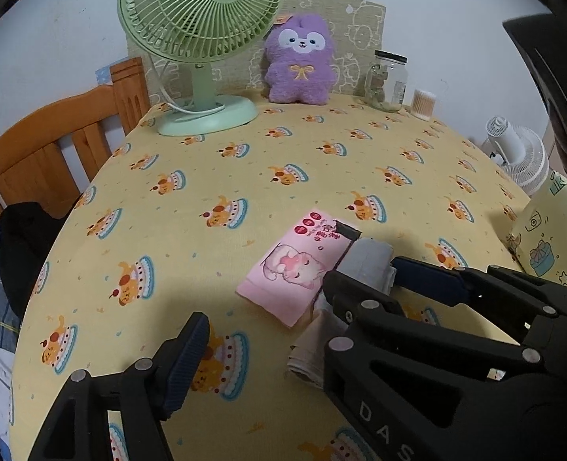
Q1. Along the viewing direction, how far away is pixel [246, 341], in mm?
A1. about 118 millimetres

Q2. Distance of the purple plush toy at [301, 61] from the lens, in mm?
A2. about 383 millimetres

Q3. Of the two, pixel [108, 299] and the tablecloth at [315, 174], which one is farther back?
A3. the tablecloth at [315, 174]

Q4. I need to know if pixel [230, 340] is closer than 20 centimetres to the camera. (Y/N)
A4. Y

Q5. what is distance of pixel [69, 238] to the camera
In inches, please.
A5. about 6.5 inches

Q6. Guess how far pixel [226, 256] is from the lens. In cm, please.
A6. about 15.9 centimetres

